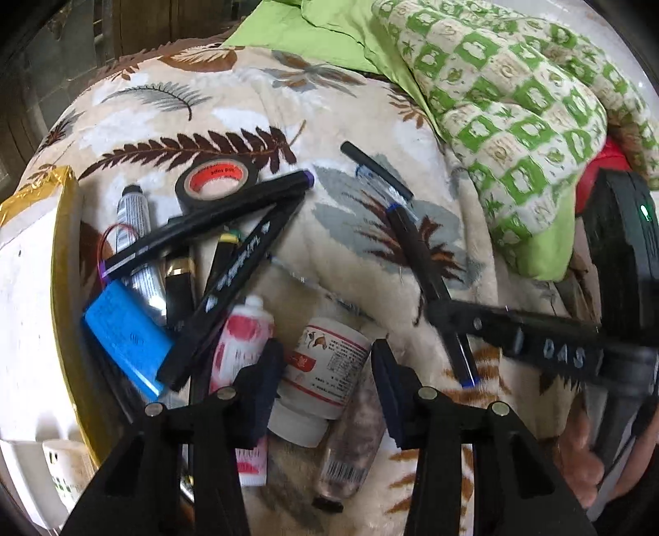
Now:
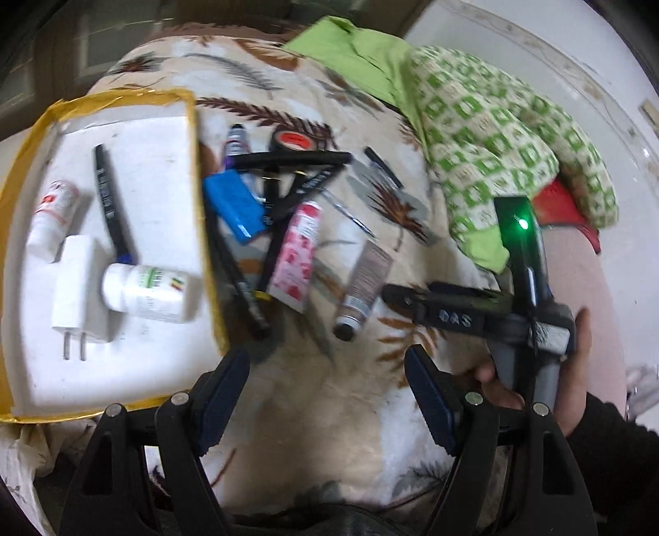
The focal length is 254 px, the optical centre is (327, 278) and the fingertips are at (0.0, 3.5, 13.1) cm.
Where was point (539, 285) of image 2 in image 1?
out of view
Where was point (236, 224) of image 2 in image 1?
[138, 379]
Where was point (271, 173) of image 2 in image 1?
[177, 261]
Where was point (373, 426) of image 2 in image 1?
out of view
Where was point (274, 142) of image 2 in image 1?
[183, 196]
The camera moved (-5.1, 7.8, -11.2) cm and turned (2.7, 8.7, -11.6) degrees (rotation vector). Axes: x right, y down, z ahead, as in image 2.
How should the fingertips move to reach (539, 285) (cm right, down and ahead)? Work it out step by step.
In image 1: out of view, so can't triangulate
Depth by eye ≈ 12.1 cm
Right of the camera ≈ 13.7 cm
Down from the camera ≈ 0.5 cm
Offset = (right, down, depth) − fingertips = (13.7, 0.5, 12.1) − (0.0, 3.5, 13.1) = (13.7, -3.0, -1.0) cm
Between the fingers? no
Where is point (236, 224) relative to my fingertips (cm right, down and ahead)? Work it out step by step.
In image 1: (138, 379)
Lens distortion: too large to triangulate
Depth by eye ≈ 19.0 cm
Right of the camera ≈ -7.2 cm
Down from the camera ≈ -4.3 cm
Offset = (right, down, depth) − fingertips = (-7.2, -4.3, 19.0) − (0.0, 3.5, 13.1) = (-7.2, -7.8, 5.9) cm
Between the fingers? no
